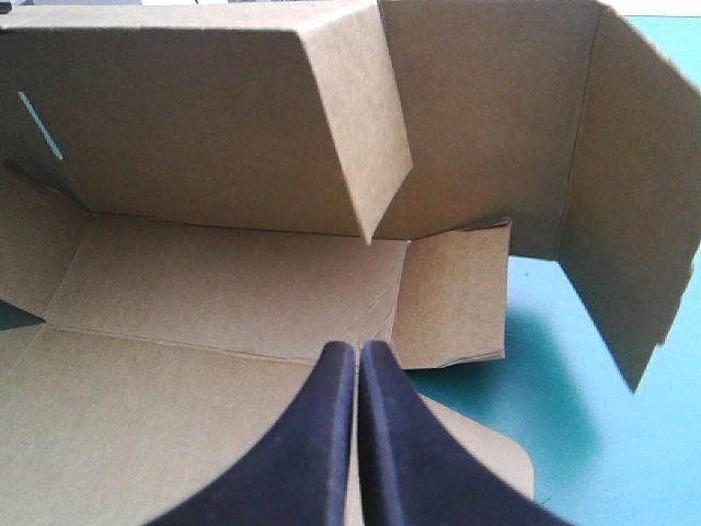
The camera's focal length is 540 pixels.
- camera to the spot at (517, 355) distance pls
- 0.360 meters
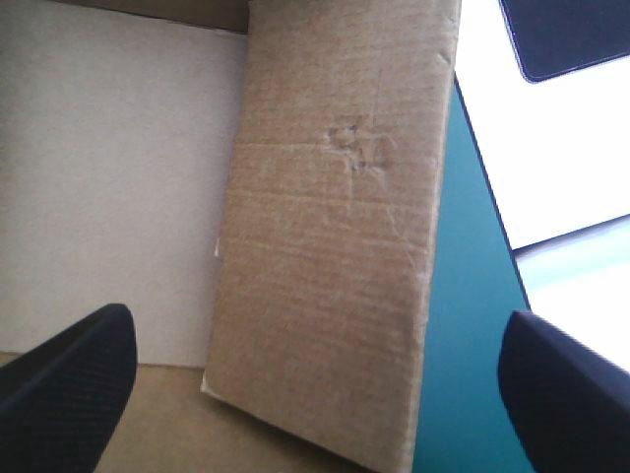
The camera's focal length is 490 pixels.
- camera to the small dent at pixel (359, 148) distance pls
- 0.188 meters
